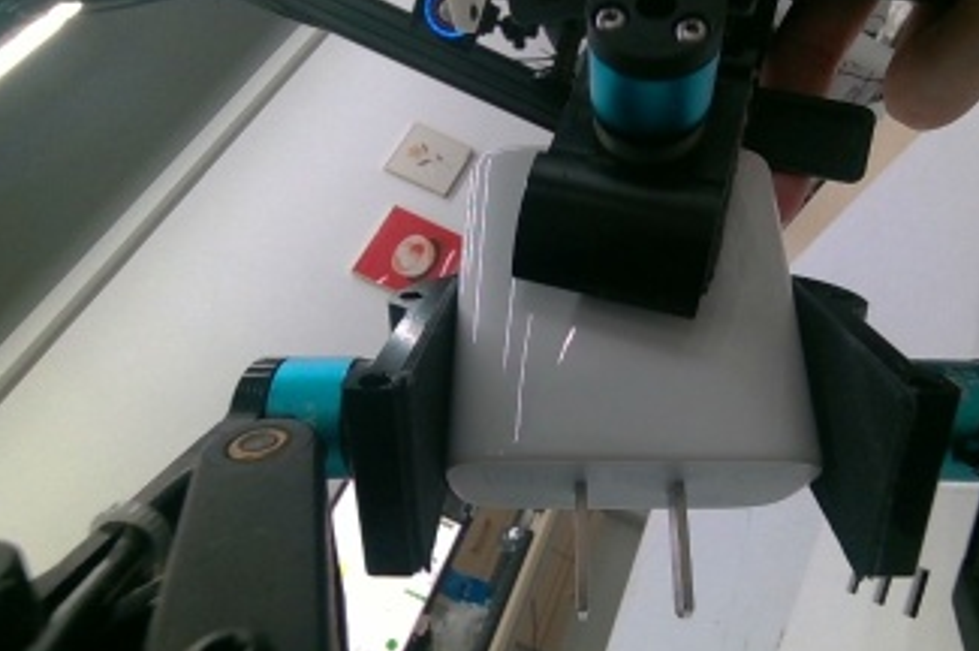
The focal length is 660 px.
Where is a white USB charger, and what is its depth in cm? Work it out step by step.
Location: (619, 369)
Endpoints: (460, 325), (797, 335)
Size in pixels = sqrt((797 - 460)**2 + (335 - 325)**2) = 337 px
Real size ~ 4.4 cm
Depth = focal length * real size / size in pixels = 660 * 4.4 / 337 = 8.6 cm
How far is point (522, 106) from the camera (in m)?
1.41
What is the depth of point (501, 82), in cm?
138.8
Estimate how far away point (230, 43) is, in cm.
361.1
